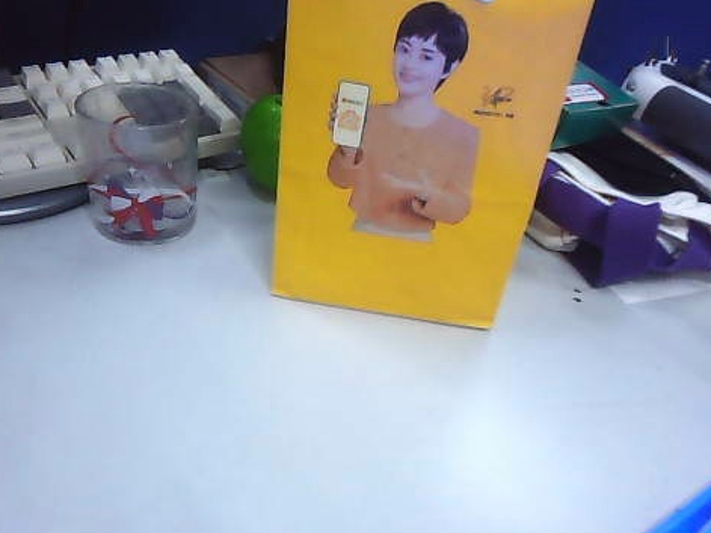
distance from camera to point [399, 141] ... 40.4 centimetres
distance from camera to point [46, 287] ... 44.0 centimetres
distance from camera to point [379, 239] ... 43.8 centimetres
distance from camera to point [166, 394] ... 37.5 centimetres
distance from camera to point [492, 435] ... 37.8 centimetres
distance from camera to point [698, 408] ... 41.6 centimetres
